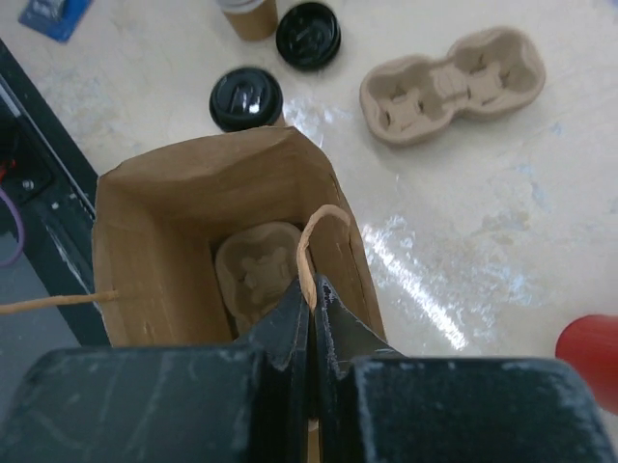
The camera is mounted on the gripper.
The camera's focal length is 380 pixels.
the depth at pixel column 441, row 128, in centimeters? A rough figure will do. That's 45 centimeters.
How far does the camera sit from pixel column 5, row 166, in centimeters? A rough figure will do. I'd say 56 centimeters.
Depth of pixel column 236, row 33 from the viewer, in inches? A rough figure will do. Looks like 22 inches.
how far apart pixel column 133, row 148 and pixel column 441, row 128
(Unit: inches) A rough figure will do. About 17 inches apart.
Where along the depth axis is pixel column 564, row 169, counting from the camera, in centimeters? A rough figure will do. The camera is 48 centimeters from pixel column 564, row 169.
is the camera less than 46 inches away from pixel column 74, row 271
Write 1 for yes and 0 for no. 1
